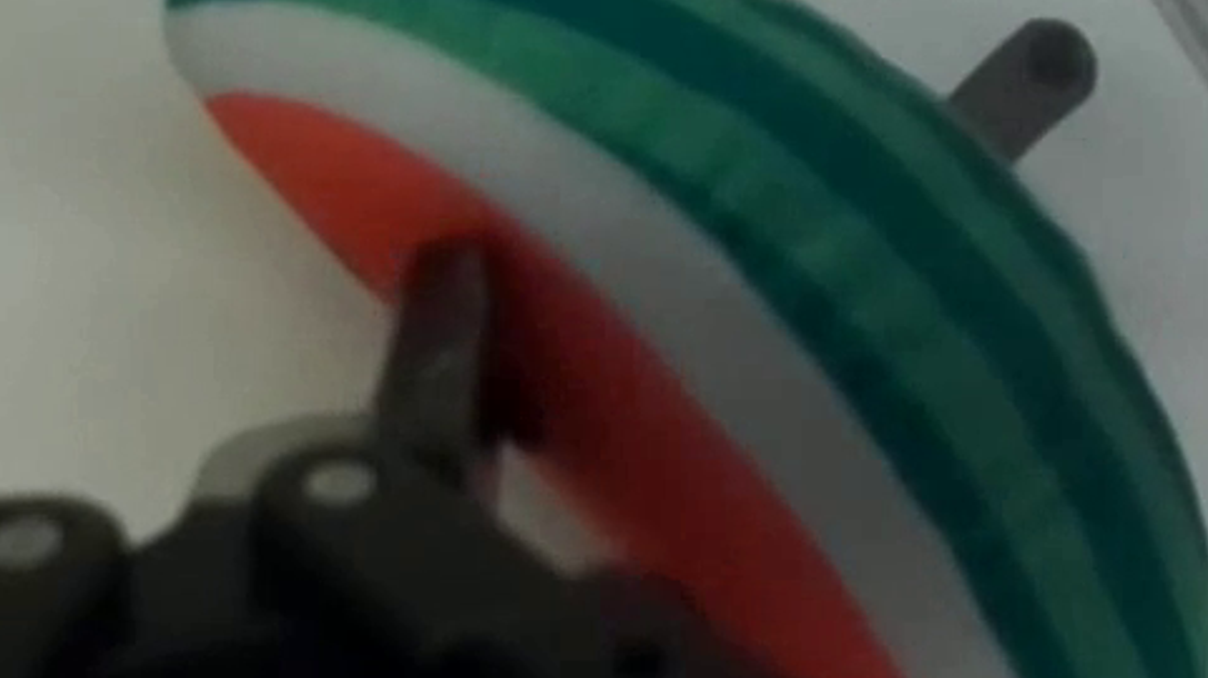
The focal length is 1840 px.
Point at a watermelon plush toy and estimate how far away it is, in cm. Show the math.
Position in the image: (840, 413)
Edges: (553, 475), (941, 107)
Apparent size = √((941 - 553)² + (475 - 107)²) = 535 px
Physical size ≈ 4.8 cm
Distance from the camera = focal length · physical size / apparent size = 1840 · 4.8 / 535 = 16.5 cm
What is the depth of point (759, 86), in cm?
15.7
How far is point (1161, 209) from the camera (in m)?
0.196
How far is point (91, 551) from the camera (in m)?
0.110
